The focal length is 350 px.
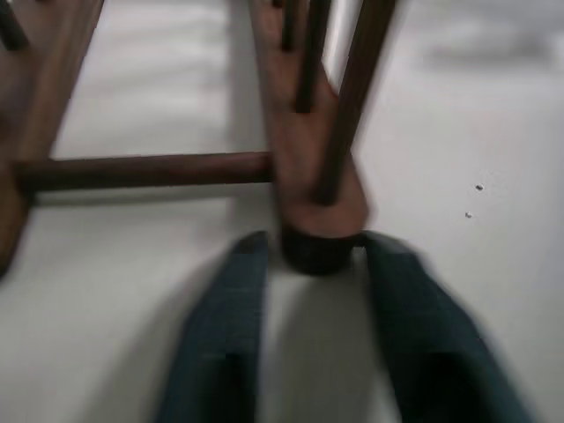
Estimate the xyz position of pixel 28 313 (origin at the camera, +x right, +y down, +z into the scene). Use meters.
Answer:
(-0.065, 0.026, 0.088)

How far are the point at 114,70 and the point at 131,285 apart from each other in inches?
4.33

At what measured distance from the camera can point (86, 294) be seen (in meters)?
0.092

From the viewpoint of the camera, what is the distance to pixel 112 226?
0.105 meters

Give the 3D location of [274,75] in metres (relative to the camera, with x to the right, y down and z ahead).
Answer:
(-0.003, -0.048, 0.122)

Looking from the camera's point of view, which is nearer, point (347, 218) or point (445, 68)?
point (347, 218)

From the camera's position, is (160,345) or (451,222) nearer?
(160,345)

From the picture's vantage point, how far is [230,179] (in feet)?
0.338

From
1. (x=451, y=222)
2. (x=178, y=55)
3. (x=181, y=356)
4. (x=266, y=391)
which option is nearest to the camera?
(x=181, y=356)

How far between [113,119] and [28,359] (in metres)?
0.091

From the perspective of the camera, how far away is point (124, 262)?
98 millimetres

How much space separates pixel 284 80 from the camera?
0.121m

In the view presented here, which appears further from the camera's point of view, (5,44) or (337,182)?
(5,44)

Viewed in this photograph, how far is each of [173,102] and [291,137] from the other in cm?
6.6

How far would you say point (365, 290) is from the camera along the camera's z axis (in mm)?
98

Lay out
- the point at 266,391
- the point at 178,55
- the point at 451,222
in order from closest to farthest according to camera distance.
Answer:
1. the point at 266,391
2. the point at 451,222
3. the point at 178,55

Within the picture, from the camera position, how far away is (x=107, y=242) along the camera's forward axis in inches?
4.00

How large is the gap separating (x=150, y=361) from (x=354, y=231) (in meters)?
0.058

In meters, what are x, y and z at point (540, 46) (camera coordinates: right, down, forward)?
(0.151, -0.097, 0.201)

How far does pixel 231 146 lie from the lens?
0.131 meters

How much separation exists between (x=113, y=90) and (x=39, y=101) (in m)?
0.039

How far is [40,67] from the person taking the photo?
121 mm

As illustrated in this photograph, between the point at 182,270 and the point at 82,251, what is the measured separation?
0.099ft
